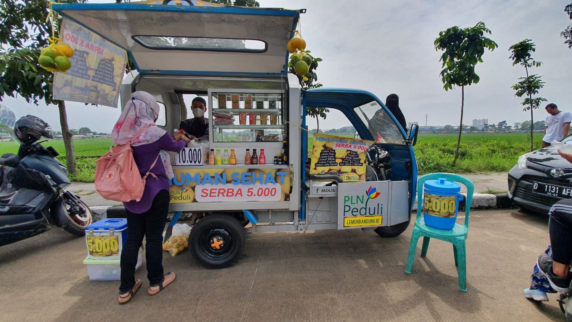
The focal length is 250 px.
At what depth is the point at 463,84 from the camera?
23.7 feet

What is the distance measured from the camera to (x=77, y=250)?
3.52 metres

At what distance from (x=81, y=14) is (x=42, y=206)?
2.62 meters

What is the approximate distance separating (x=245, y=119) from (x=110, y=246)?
2.12 m

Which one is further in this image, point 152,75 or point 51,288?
point 152,75

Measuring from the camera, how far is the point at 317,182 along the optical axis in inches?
130

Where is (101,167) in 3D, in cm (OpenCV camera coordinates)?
(-174, 6, 236)

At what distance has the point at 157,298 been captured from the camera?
2.48 metres

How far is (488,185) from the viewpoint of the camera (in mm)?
6254

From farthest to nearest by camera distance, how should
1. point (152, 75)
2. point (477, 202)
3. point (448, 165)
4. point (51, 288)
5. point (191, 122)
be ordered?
point (448, 165), point (477, 202), point (191, 122), point (152, 75), point (51, 288)

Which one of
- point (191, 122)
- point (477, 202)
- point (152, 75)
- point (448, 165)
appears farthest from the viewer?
point (448, 165)

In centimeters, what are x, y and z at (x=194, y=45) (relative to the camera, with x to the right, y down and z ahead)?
(-110, -139, 304)

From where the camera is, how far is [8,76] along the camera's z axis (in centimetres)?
457

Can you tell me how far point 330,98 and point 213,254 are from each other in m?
2.70

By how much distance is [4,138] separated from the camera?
11.4ft

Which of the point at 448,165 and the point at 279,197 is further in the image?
the point at 448,165

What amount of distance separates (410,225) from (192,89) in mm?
4354

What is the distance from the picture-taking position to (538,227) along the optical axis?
408 centimetres

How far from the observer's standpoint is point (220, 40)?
9.71 ft

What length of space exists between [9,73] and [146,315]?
534cm

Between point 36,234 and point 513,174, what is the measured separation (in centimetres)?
759

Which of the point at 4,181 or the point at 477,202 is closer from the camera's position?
the point at 4,181

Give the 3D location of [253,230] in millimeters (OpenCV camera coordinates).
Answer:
(-411, 872, 3139)
